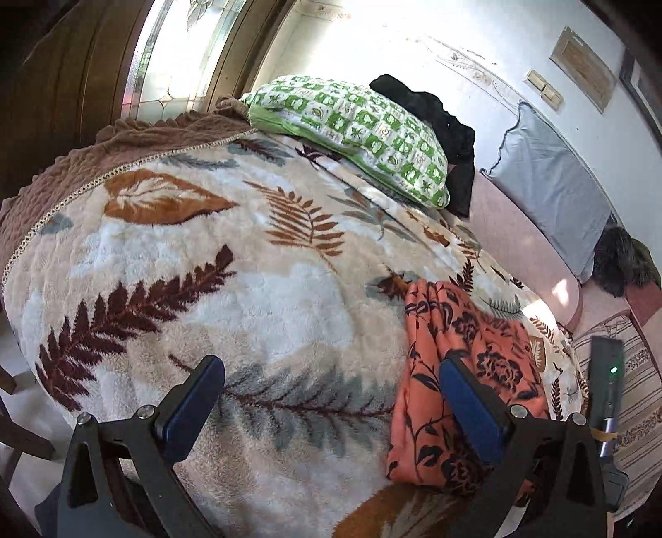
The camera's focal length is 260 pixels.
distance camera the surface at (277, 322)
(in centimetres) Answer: 19.4
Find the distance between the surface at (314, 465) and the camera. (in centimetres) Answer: 13.4
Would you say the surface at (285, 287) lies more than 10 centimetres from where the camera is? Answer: Yes.
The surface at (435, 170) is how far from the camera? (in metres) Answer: 0.490
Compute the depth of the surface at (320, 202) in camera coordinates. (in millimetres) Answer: 381
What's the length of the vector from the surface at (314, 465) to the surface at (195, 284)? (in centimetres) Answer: 15.9
